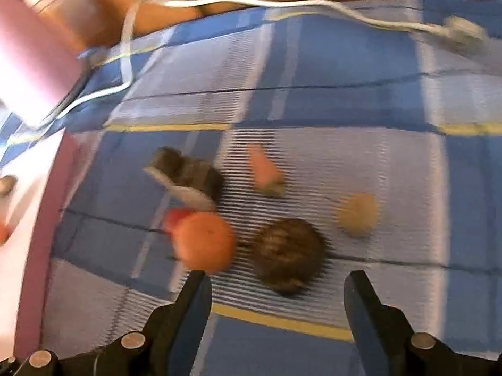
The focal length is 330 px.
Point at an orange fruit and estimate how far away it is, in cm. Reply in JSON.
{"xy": [205, 240], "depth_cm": 19.6}
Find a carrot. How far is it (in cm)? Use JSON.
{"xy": [267, 177], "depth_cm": 22.5}
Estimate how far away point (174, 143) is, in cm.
29.6
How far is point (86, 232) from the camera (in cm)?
26.6
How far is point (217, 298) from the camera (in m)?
0.202
